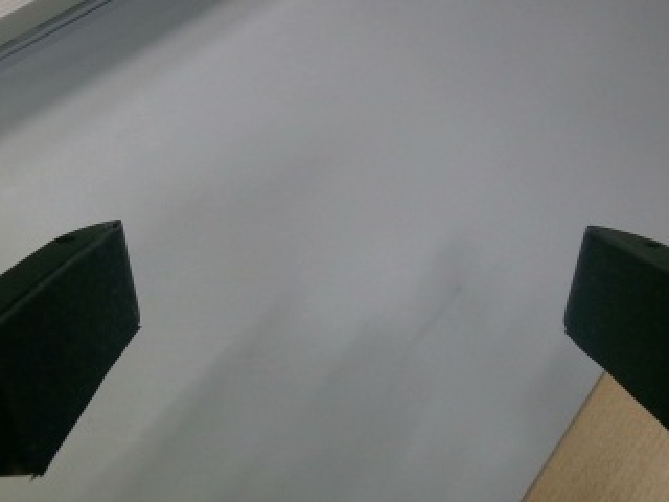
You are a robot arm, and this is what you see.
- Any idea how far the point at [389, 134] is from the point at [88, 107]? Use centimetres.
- 11.8 centimetres.
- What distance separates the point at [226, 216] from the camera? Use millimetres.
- 150 millimetres.
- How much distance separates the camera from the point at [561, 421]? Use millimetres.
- 121 millimetres.
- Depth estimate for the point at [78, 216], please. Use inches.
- 5.9 inches.
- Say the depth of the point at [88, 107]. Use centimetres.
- 17.4 centimetres.
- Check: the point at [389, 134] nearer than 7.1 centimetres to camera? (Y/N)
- N.
